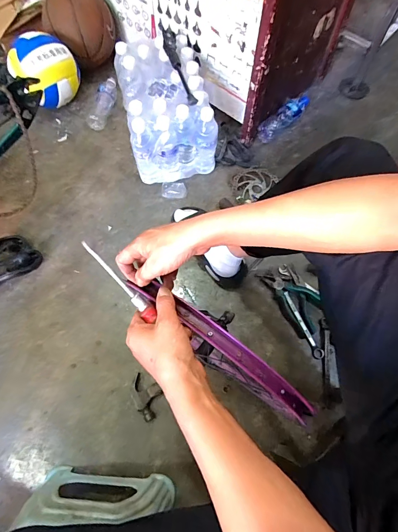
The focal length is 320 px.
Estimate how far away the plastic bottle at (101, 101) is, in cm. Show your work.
Edges: (113, 77), (94, 130)
Actual span ≈ 19.4 cm
Span in pixels = √((113 - 94)² + (130 - 77)²) = 56 px
Depth = focal length × actual span / span in pixels = 320 × 19.4 / 56 = 110.9 cm
